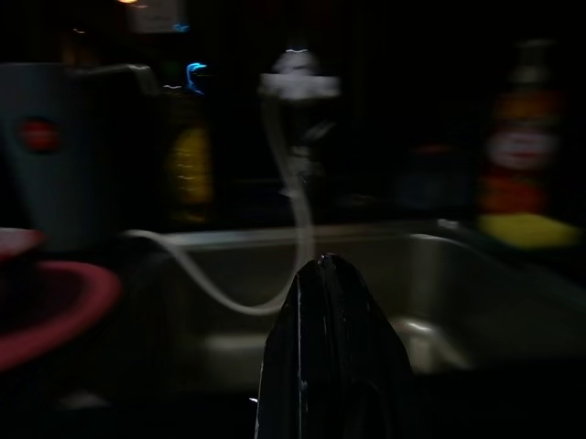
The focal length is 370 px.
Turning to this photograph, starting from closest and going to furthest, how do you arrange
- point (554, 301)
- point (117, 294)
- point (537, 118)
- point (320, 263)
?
point (320, 263) < point (117, 294) < point (554, 301) < point (537, 118)

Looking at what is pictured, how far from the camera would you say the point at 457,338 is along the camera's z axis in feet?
1.93

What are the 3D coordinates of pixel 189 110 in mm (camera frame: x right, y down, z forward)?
(-167, -165, 600)

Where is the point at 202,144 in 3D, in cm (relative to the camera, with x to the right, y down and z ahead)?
(-15.1, -11.1, 62.0)

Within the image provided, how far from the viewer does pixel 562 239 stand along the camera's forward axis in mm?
457

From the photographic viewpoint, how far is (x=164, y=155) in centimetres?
62.7

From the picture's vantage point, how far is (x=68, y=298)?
13.96 inches

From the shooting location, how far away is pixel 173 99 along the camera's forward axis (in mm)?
590

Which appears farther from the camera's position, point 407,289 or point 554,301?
point 407,289

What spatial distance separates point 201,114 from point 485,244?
501mm

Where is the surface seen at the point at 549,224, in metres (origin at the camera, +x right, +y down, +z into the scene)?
(0.339, 0.019, 0.479)

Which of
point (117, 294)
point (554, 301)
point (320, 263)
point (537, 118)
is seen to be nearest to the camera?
point (320, 263)

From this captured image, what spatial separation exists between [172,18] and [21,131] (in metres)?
0.31

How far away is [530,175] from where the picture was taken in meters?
0.57

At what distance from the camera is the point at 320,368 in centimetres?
6.5

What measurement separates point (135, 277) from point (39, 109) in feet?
0.77

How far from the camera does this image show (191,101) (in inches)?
23.50

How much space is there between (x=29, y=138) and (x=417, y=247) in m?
0.58

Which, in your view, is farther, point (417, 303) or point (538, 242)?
point (417, 303)

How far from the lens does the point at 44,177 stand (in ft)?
1.51

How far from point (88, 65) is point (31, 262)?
261 mm

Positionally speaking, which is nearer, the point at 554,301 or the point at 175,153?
the point at 554,301

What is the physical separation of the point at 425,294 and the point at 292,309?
1.997 ft
